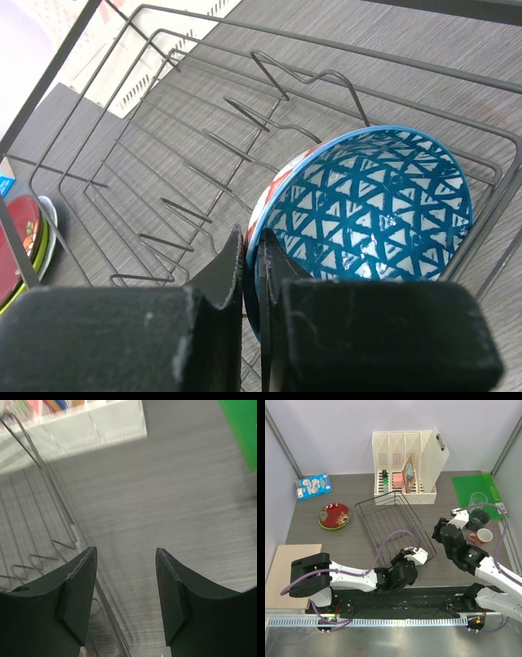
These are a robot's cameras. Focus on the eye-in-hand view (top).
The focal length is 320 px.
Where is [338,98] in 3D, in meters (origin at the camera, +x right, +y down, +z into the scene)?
(0.065, -0.085, 0.273)

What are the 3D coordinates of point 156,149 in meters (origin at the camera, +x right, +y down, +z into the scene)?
(-0.125, -0.057, 0.378)

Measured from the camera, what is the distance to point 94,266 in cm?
36.8

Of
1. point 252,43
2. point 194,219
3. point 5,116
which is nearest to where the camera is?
point 194,219

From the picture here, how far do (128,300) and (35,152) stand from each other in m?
0.642

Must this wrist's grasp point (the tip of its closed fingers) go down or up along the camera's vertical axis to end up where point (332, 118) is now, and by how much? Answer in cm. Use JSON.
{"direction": "up", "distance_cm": 8.5}

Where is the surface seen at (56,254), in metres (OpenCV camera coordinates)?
(-0.268, 0.075, 0.414)

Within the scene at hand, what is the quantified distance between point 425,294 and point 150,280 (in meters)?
0.318

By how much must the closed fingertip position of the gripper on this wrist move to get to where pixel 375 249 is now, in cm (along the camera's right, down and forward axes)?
(7.0, 1.2, 3.8)

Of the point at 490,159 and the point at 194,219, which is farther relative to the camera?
the point at 194,219

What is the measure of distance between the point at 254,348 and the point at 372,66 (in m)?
0.245

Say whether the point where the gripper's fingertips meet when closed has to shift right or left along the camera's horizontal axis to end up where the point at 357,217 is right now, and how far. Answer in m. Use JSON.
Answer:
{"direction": "right", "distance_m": 0.058}

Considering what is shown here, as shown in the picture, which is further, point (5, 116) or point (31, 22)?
point (5, 116)

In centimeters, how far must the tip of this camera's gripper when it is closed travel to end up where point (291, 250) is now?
3.3

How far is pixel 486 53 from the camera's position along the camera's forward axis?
0.730 ft

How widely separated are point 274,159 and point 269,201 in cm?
16.7

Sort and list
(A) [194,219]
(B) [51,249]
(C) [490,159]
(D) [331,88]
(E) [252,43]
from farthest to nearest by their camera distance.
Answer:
1. (B) [51,249]
2. (E) [252,43]
3. (A) [194,219]
4. (D) [331,88]
5. (C) [490,159]

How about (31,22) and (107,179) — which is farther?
(31,22)

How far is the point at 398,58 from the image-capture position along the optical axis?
9.33 inches

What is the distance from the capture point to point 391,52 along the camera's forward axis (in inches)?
10.26

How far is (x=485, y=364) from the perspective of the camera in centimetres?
3.0

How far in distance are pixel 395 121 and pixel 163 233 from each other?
23.9 centimetres

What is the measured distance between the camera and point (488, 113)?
210mm

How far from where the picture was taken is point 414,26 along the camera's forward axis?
257 millimetres

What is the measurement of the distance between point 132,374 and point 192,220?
0.951 feet

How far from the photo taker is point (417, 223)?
18.0 cm

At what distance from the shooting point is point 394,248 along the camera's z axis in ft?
0.607
